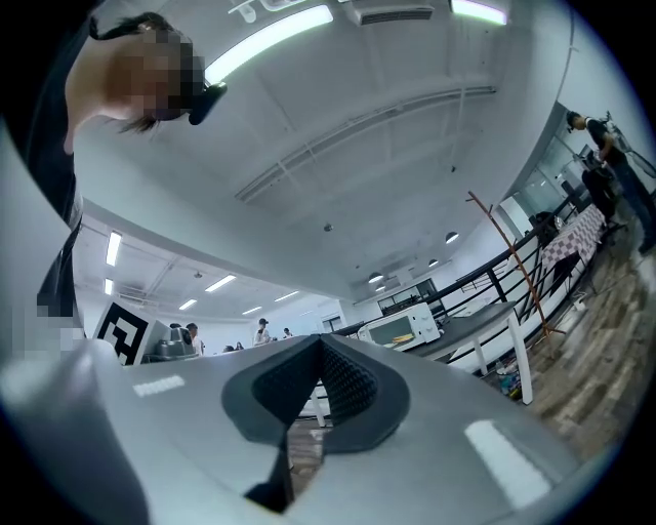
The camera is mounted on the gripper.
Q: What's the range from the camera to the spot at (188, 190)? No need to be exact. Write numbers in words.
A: one hundred forty-nine centimetres
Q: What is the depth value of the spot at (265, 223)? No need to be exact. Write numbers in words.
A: two hundred eighty-five centimetres
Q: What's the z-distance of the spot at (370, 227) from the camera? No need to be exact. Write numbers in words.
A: four hundred forty-six centimetres
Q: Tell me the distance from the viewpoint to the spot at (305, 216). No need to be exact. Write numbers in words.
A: three hundred forty-eight centimetres
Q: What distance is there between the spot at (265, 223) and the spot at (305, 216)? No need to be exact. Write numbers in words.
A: ninety-eight centimetres
